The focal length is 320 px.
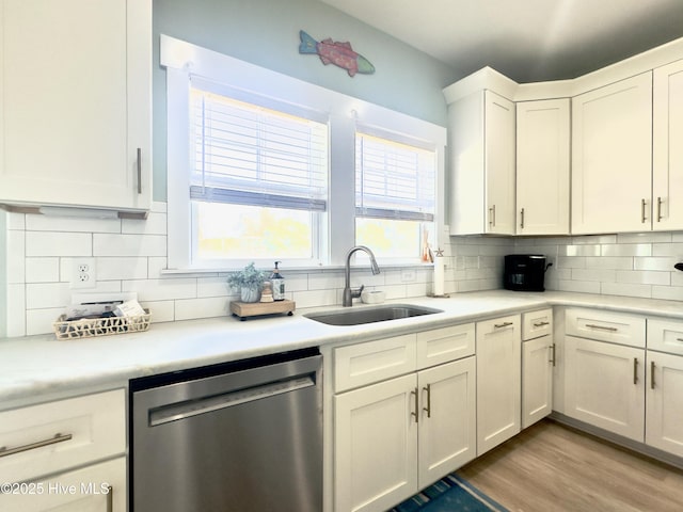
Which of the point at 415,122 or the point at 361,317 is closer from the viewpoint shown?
the point at 361,317

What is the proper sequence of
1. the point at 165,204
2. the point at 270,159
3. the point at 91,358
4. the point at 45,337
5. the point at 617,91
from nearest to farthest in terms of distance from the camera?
the point at 91,358 < the point at 45,337 < the point at 165,204 < the point at 270,159 < the point at 617,91

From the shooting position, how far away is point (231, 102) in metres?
1.71

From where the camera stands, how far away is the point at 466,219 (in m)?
2.47

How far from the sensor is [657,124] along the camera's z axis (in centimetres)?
205

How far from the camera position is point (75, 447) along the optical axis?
0.85 m

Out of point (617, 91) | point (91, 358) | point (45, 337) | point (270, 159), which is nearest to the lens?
point (91, 358)

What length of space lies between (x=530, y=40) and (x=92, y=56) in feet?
8.76

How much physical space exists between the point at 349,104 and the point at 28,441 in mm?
2058

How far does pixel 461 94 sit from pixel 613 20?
37.9 inches

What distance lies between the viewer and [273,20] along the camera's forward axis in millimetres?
1778

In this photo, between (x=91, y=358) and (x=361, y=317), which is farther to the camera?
(x=361, y=317)

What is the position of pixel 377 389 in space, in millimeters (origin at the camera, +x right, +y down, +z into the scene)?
(157, 590, 1412)

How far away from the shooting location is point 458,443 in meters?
1.72

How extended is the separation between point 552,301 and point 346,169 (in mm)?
1699

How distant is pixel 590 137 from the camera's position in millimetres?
2363

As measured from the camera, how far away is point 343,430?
1319 millimetres

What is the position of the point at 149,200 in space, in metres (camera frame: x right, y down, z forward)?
(-0.72, -0.21, 1.20)

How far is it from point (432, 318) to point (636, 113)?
2043 millimetres

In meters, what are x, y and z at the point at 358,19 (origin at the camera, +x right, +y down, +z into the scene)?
(0.11, -1.55, 2.10)

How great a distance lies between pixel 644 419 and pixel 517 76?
2.72 metres

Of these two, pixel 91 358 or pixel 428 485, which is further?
pixel 428 485

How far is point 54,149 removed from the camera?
1040 millimetres
